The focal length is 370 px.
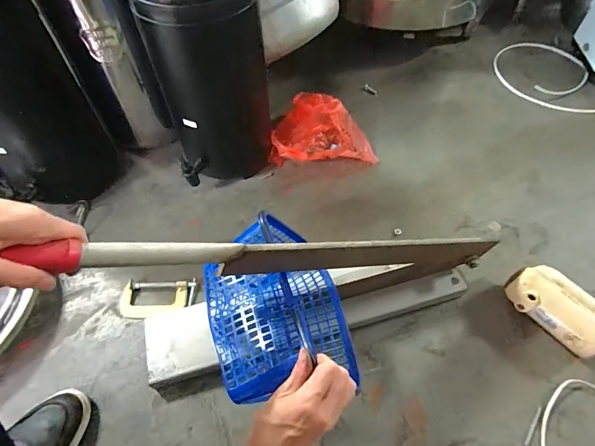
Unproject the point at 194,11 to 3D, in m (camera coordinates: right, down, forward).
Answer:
(-0.159, -0.327, 0.563)

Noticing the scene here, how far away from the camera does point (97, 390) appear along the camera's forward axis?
24.81 inches

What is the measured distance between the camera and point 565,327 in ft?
2.07

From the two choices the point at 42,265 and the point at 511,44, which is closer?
the point at 42,265

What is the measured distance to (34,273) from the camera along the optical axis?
0.32 m

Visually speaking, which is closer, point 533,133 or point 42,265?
point 42,265

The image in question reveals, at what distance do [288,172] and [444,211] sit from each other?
15.10 inches

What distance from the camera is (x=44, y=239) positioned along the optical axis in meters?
0.32

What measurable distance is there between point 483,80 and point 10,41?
1220 mm

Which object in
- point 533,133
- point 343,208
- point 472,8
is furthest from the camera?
point 472,8

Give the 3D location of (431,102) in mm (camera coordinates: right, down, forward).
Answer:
(402, -363, 1096)

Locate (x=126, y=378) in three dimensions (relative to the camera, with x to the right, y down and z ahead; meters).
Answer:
(-0.301, 0.274, 0.644)

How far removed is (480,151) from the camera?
3.137ft

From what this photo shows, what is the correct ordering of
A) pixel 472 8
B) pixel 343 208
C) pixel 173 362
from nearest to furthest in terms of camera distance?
pixel 173 362 → pixel 343 208 → pixel 472 8

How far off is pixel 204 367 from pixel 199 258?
0.965 ft

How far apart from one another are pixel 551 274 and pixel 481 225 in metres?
0.16

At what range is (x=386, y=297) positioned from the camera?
683mm

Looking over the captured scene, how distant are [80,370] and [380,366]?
533 mm

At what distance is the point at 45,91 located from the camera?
79.9 cm

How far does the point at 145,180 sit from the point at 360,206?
0.52 metres

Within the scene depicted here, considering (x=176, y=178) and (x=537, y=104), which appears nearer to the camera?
(x=176, y=178)

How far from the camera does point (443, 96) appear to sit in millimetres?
1112

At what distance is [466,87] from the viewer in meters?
1.14
